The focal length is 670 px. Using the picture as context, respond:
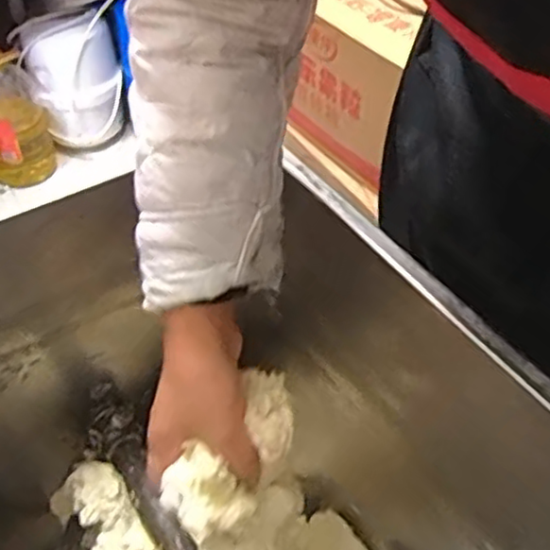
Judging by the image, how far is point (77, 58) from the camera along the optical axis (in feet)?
5.298

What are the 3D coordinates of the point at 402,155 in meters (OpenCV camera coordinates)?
(0.113, -0.107, 0.600)

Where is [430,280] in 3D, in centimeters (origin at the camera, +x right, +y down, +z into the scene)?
(9.3, 0.3, 41.1)

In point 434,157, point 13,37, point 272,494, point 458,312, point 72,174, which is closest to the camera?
point 458,312

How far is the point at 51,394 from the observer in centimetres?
60.0

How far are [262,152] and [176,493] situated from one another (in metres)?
0.211

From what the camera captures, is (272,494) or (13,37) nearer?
(272,494)

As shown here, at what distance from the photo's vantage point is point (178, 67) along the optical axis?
36.1 cm

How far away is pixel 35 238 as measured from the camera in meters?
0.465

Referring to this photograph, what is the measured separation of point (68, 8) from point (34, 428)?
130.6cm

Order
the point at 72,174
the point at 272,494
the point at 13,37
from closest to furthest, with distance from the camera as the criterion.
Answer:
the point at 272,494
the point at 13,37
the point at 72,174

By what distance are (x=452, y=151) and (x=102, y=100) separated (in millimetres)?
1347

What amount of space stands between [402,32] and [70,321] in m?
0.583

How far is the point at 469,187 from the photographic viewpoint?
0.538 meters

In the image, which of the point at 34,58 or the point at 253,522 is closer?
the point at 253,522

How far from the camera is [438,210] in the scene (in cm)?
56.1

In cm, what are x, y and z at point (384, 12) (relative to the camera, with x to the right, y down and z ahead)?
(14.8, -35.7, 90.2)

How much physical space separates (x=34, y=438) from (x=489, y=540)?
1.329 feet

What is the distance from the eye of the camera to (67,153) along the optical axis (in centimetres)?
174.4

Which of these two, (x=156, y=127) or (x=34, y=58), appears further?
(x=34, y=58)

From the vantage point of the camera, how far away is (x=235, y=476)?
1.350 feet

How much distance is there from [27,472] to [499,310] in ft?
1.514

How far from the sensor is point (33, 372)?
1.863ft
